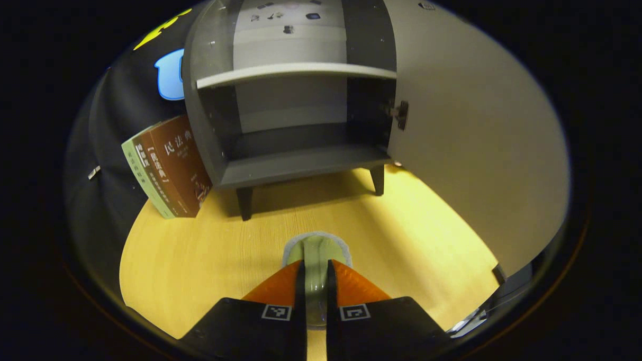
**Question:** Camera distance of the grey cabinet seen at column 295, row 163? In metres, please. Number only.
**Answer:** 0.312

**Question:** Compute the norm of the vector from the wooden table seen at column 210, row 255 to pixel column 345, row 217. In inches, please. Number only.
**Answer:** 12.3

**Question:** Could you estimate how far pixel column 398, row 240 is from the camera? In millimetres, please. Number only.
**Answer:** 302

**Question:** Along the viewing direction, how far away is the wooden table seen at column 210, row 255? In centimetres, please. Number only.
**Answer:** 26.4

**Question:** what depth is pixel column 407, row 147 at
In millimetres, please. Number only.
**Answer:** 272

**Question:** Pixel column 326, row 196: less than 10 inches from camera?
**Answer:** Nope

